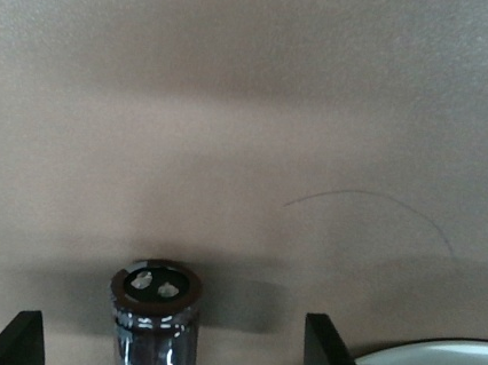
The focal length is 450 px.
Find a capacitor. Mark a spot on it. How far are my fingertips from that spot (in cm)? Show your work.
Where the fingertips would meet: pixel (174, 337), depth ≈ 16.4 cm
Capacitor: pixel (157, 348), depth ≈ 13.2 cm
Forward = object depth - fingertip depth = 13.2 - 16.4 = -3.2 cm
Right of the fingertips ≈ -0.3 cm
Down from the fingertips ≈ -0.9 cm
Distance = sqrt(forward^2 + right^2 + down^2) = sqrt((-3.2)^2 + (-0.3)^2 + (-0.9)^2) = 3.3 cm
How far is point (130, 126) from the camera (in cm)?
14.0
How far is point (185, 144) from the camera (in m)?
0.14
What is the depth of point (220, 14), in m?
0.13
